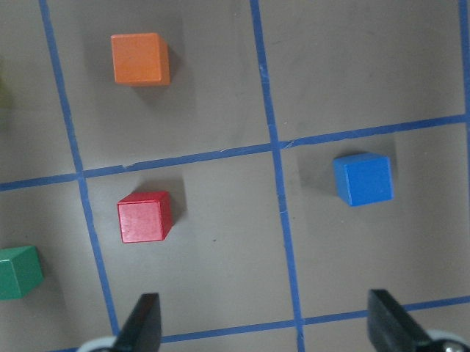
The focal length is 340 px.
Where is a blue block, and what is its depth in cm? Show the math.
Pixel: (363, 175)
Edges: (336, 182), (390, 175)
Apparent size = √((390 - 336)² + (182 - 175)²) = 54 px
Physical size ≈ 6.1 cm
Distance from the camera = focal length × physical size / apparent size = 340 × 6.1 / 54 = 38.4 cm
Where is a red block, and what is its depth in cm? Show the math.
Pixel: (145, 221)
Edges: (119, 218), (171, 215)
Apparent size = √((171 - 119)² + (218 - 215)²) = 52 px
Physical size ≈ 6.2 cm
Distance from the camera = focal length × physical size / apparent size = 340 × 6.2 / 52 = 40.5 cm
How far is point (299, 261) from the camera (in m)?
0.44
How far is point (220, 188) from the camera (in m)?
0.43
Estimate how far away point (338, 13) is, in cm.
39.2
